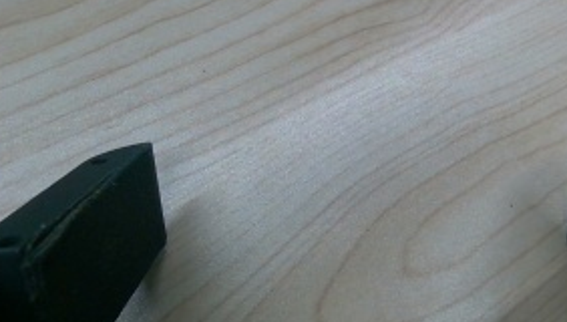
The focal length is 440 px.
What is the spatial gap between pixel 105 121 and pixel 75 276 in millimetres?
62

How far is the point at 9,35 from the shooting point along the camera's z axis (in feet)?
0.453

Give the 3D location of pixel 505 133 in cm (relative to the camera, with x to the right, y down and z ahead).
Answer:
(5.9, -0.7, 11.1)

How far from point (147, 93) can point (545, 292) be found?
113 mm

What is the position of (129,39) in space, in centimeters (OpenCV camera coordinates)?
(-4.5, -3.6, 13.4)

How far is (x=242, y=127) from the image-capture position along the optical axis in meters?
0.118

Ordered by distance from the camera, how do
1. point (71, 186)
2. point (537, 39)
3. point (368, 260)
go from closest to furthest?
point (71, 186) < point (368, 260) < point (537, 39)

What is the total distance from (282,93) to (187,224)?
0.141 ft

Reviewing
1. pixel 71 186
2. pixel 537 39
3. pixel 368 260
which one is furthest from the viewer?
pixel 537 39

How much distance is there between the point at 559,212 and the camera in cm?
10.0

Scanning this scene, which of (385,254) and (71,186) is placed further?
(385,254)

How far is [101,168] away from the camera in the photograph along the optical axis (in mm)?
83

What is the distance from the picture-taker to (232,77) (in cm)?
12.5

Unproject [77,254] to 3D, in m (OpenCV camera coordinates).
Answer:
(-0.031, 0.014, 0.069)

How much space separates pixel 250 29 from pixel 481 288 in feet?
0.314

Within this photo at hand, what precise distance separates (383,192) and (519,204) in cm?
3.4

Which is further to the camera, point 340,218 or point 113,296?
point 340,218

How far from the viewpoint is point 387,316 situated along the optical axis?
94 mm

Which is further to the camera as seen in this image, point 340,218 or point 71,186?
point 340,218

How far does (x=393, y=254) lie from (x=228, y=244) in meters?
0.039

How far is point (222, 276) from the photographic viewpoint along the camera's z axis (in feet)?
0.333

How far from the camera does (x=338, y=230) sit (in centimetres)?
10.4

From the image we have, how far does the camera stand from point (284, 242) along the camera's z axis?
104 mm
